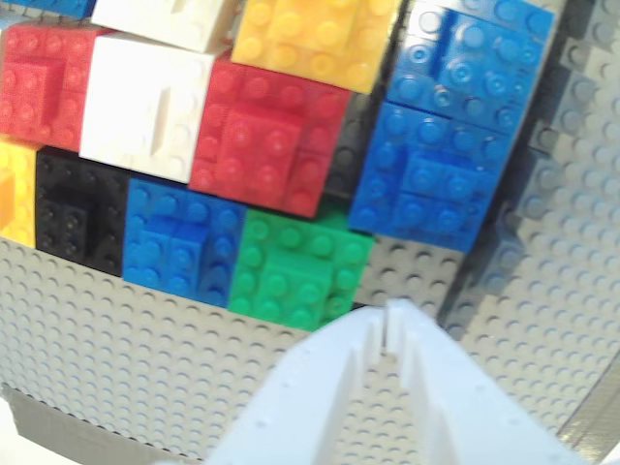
[request] distance from pixel (558, 269) to the green brick at (295, 266)?
[reply] 0.087 m
[request] Compute the norm of the vector from pixel (392, 34) to pixel (568, 263).
[reply] 0.091 m
[request] Does pixel (291, 300) or pixel (568, 263) sit farther from the camera?
[reply] Pixel (568, 263)
[request] What is the Euclidean distance between pixel (513, 50) and pixel (291, 300)?
[reply] 0.076 m
[request] Compared with the green brick at (295, 266), is pixel (602, 203) closer to the camera? (yes/no)
[reply] No
